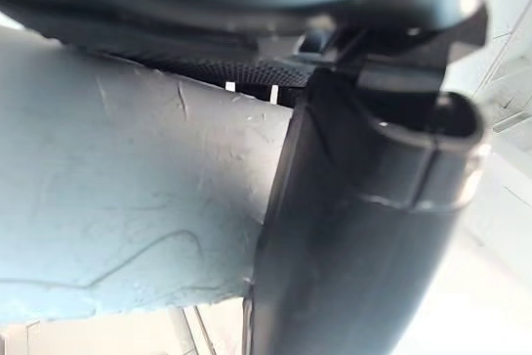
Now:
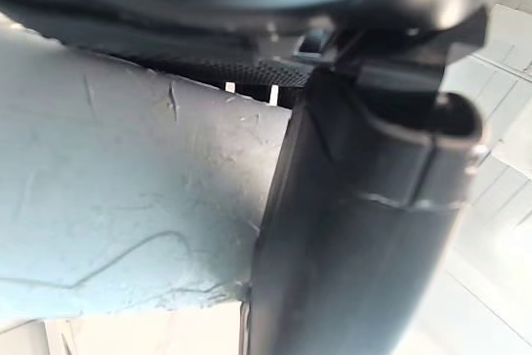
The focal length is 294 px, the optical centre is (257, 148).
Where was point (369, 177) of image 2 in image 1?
on the gripper
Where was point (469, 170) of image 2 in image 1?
on the gripper
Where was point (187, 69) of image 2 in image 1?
on the gripper
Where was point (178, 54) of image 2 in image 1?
on the gripper
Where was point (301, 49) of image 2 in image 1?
on the gripper
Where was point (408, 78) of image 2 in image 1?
on the gripper
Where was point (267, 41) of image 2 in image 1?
on the gripper
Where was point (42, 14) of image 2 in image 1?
on the gripper
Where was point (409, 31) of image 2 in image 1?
on the gripper
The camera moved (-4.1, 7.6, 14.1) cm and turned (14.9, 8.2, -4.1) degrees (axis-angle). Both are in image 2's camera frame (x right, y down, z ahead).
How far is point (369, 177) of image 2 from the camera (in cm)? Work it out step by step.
Same point in image 1: it moves with the camera, so can't triangulate
Estimated depth ≈ 5.0 cm
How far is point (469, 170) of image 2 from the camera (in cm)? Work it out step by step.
Same point in image 1: it moves with the camera, so can't triangulate
Estimated depth ≈ 5.2 cm
